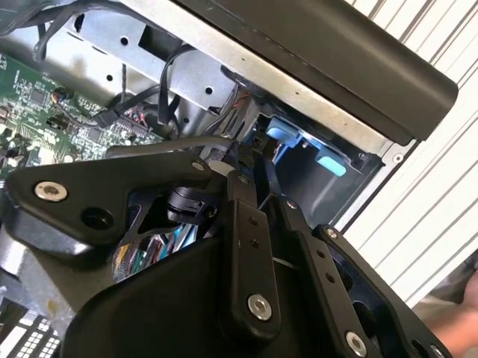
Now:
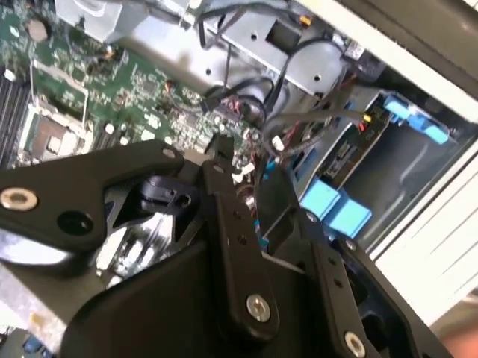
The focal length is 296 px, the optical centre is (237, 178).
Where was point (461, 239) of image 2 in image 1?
[407, 250]
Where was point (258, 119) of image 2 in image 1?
[172, 132]
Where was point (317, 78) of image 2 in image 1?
[209, 91]
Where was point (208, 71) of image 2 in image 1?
[109, 78]
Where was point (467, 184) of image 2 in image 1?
[409, 194]
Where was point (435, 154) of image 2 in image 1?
[342, 183]
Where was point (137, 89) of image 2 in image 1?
[23, 99]
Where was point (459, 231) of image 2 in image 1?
[404, 242]
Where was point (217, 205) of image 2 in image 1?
on the gripper
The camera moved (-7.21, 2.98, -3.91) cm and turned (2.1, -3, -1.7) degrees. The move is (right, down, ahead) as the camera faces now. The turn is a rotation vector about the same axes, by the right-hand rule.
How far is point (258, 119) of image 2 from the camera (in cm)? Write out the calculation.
Match in image 1: (172, 132)
Lens distortion: small
Without the rotation = (172, 132) rotated by (-2.1, 3, 1.7) degrees = (190, 142)
Shift in x = 190 - 258 = -68 px
Pixels from centre = 190 - 237 = -47 px
Depth = (focal length × move right - pixels from centre × move ahead) / shift = (296 × (-7.21) - (-47) × (-3.91)) / (-68) = (-2134.16 - 183.77) / (-68) = -2317.93 / (-68) = 34.1 cm
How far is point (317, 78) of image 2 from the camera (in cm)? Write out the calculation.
Match in image 1: (209, 91)
Lens distortion: small
Without the rotation = (209, 91) rotated by (-2.1, 3, 1.7) degrees = (227, 102)
Shift in x = 227 - 317 = -90 px
Pixels from centre = 227 - 237 = -10 px
Depth = (focal length × move right - pixels from centre × move ahead) / shift = (296 × (-7.21) - (-10) × (-3.91)) / (-90) = (-2134.16 - 39.1) / (-90) = -2173.26 / (-90) = 24.1 cm
